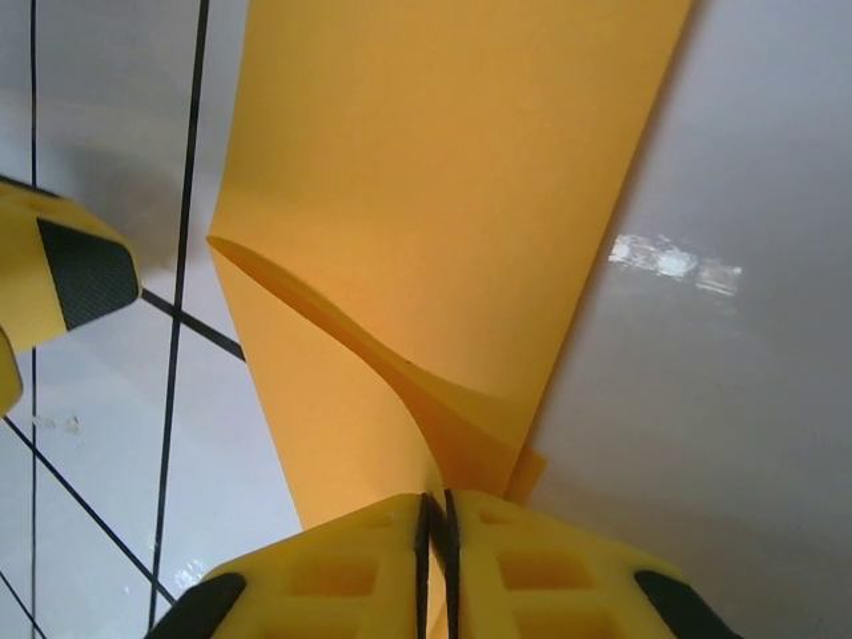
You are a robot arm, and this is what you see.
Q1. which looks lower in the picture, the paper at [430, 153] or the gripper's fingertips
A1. The gripper's fingertips.

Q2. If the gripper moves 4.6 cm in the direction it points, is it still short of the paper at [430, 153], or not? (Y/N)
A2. N.

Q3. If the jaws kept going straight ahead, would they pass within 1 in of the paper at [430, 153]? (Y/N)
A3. N.

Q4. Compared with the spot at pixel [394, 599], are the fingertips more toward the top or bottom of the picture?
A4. Top.

